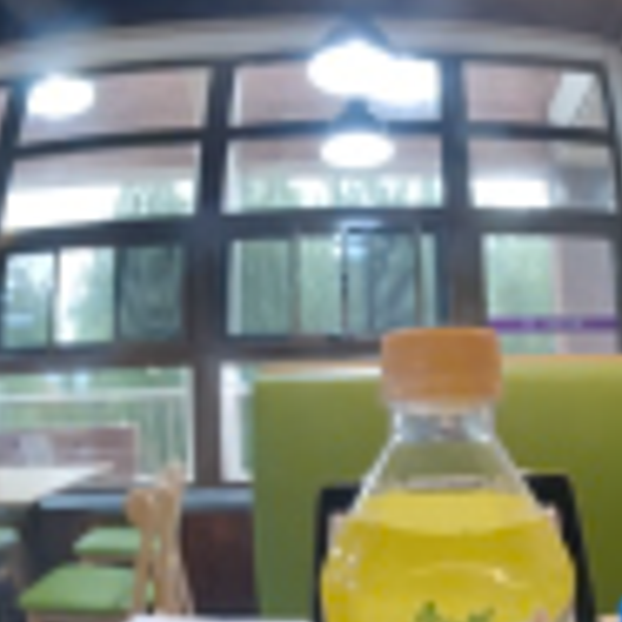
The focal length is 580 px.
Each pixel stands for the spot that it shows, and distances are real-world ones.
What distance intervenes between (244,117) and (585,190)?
1938 mm

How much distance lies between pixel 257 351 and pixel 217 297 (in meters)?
0.352

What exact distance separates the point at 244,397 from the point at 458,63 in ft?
7.252

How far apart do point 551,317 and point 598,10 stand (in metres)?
1.879

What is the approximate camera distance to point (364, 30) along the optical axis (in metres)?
1.837

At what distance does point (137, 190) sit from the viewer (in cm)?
310.9

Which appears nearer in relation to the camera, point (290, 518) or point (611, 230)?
point (290, 518)

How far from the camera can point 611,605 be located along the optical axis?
91.0 cm

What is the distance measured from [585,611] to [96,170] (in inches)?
129.18

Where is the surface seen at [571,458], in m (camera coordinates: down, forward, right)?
(0.270, 0.999, 0.489)

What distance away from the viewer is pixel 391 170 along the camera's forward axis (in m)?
3.102

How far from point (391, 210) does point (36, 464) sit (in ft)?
7.731

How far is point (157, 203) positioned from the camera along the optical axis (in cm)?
309.9

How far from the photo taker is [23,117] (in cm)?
314.6

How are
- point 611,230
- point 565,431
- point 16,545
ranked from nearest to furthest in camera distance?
point 565,431 < point 16,545 < point 611,230

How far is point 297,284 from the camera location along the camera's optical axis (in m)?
3.050

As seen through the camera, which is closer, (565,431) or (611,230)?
(565,431)

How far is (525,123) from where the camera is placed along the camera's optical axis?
9.996 ft

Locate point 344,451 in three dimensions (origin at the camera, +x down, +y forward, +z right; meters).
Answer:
(0.256, 1.054, 0.058)

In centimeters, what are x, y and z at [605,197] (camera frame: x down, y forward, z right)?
(-70.5, 295.8, 159.4)

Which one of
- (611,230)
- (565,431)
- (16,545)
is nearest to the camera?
(565,431)

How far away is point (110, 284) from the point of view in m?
3.045

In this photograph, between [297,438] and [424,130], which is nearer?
[297,438]
